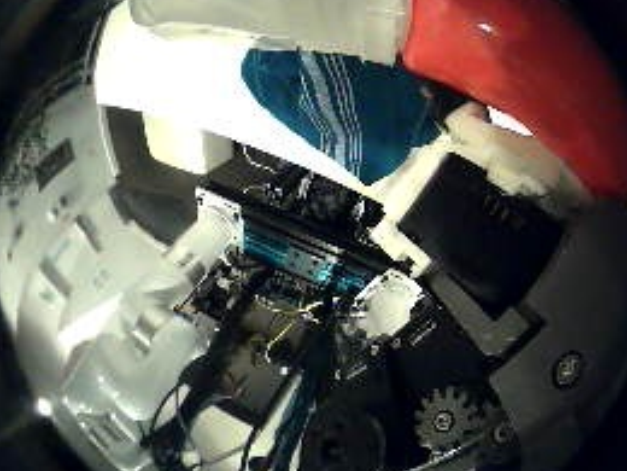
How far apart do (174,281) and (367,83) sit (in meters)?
0.43

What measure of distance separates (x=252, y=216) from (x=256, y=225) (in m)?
0.03

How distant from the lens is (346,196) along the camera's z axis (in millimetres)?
727

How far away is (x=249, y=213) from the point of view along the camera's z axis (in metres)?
0.39

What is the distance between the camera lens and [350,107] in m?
0.19

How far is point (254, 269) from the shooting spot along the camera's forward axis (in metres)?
0.54

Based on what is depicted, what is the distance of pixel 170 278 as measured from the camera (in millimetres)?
285

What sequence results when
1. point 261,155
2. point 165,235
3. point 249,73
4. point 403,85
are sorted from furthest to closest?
point 165,235, point 261,155, point 249,73, point 403,85

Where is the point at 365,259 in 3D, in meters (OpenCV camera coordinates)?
(0.110, 0.052, 0.380)

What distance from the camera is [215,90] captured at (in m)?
0.29

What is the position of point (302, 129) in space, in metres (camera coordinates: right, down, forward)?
(-0.019, -0.168, 0.265)

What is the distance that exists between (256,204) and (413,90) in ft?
1.16

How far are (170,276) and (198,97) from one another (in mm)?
381

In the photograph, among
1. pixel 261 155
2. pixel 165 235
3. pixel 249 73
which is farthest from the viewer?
pixel 165 235

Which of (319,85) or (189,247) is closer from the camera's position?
(319,85)

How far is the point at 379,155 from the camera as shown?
223mm

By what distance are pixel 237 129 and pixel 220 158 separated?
748 mm

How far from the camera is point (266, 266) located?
50.8 cm

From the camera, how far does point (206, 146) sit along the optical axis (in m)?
0.80

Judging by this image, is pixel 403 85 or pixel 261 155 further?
pixel 261 155

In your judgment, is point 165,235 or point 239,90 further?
point 165,235

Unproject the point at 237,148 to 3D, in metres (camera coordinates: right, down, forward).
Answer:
(-0.483, -0.540, 1.038)

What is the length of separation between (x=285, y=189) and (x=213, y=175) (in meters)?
1.13
